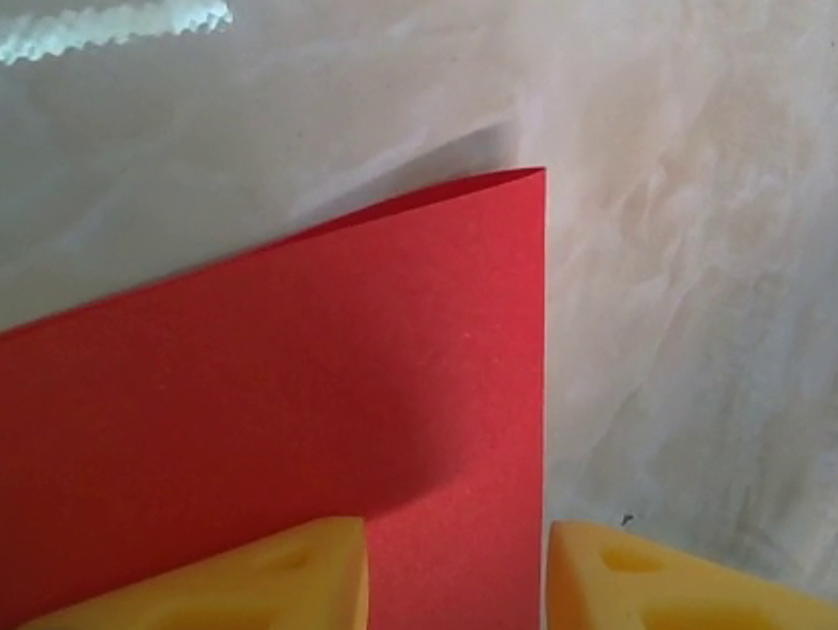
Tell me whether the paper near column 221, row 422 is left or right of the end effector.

Left.

